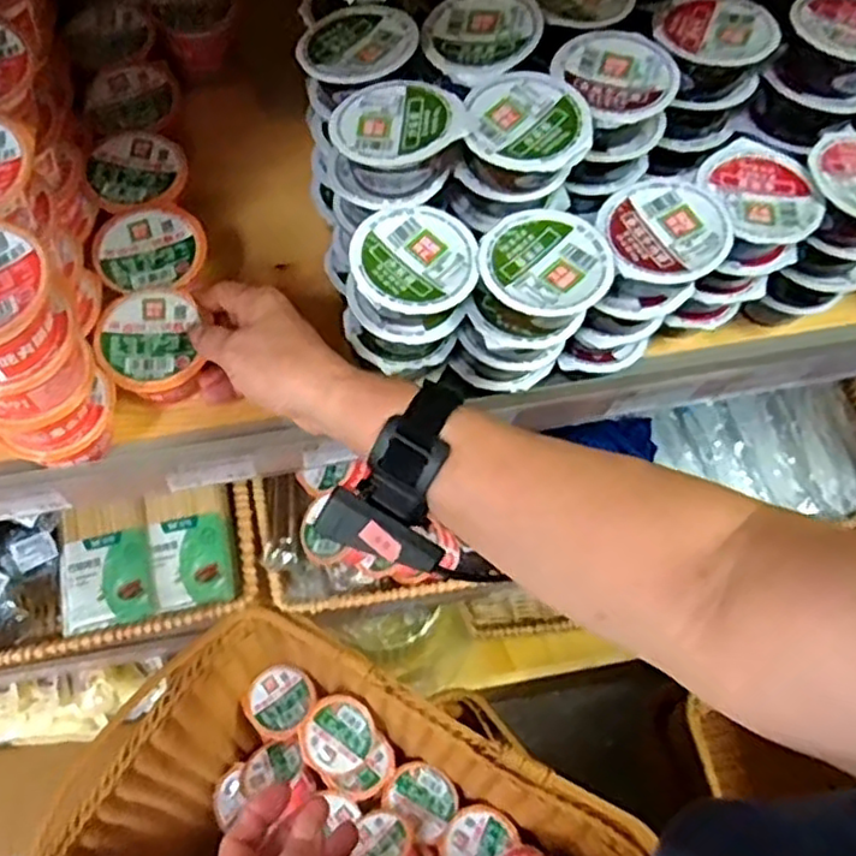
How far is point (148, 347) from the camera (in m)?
0.48
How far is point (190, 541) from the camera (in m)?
0.78
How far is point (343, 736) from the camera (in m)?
0.78
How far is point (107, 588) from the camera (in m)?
0.77
